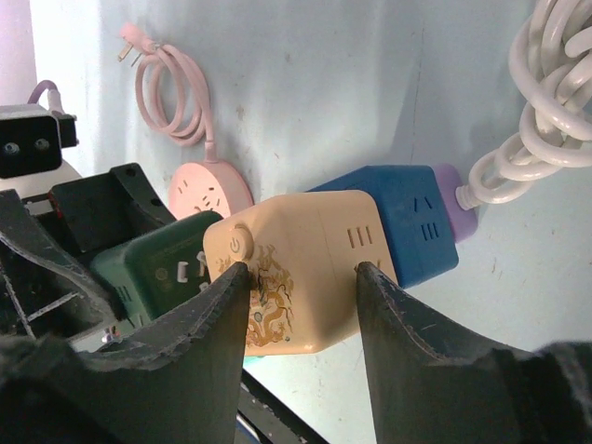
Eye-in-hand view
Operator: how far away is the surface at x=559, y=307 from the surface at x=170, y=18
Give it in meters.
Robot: Roughly 0.410 m in a straight line.
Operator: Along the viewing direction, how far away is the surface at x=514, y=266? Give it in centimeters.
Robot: 23.1 cm or so.
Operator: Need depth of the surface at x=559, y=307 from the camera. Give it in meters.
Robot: Its depth is about 0.220 m.
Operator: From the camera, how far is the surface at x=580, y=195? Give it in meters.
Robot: 0.202 m, roughly.
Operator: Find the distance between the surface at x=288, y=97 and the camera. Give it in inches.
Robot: 12.5 in, roughly.
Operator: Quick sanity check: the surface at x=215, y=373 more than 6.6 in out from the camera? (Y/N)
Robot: N.
